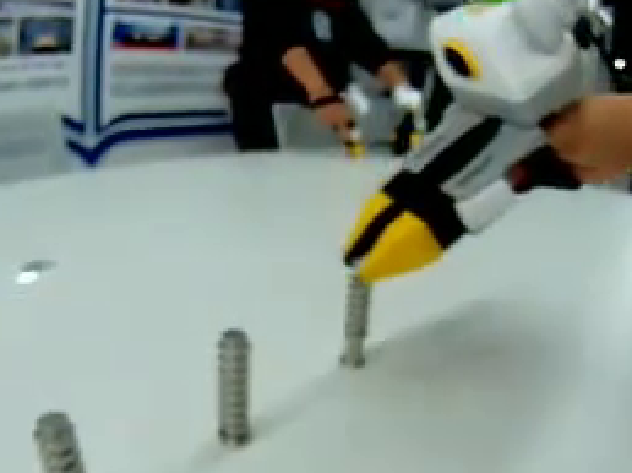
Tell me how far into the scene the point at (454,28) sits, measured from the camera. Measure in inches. That's 10.5 in.
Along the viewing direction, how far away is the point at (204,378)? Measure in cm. 29.4 cm or so.
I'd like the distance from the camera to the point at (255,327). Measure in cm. Somewhere near 36.7 cm.
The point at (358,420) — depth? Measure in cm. It's roughly 26.3 cm from the lens.
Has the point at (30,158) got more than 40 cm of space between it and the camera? yes
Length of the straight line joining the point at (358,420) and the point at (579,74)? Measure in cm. Somewhere around 23.4 cm.
